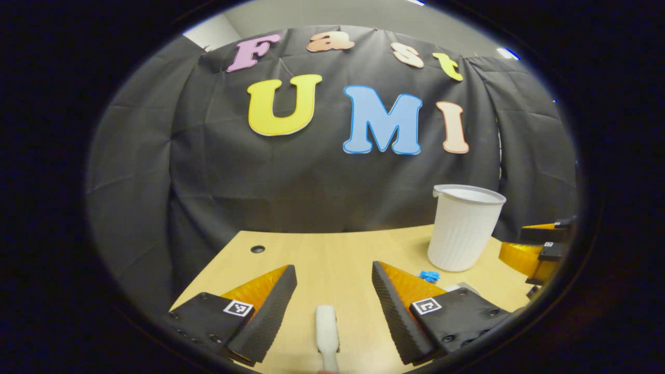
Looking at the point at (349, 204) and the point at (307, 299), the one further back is the point at (349, 204).
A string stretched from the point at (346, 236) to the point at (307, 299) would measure 15 inches.
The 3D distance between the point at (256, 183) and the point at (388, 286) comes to 26 inches.
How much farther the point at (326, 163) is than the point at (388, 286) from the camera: 22 inches.
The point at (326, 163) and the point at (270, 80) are 19 inches apart.
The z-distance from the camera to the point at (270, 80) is 21 inches.
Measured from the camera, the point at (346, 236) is 26 inches away.
